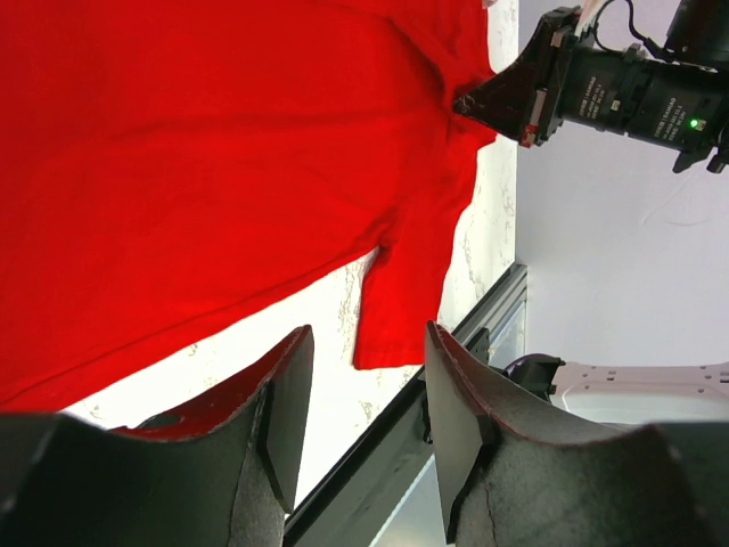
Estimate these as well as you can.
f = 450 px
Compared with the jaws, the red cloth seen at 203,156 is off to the left.
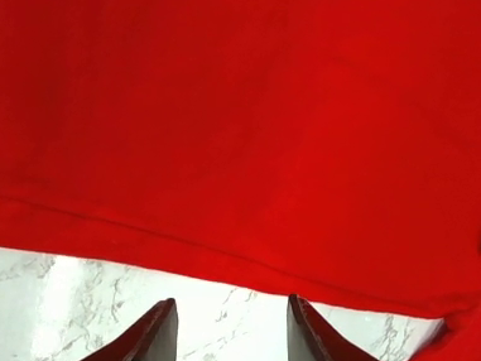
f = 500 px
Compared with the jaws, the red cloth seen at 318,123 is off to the right.
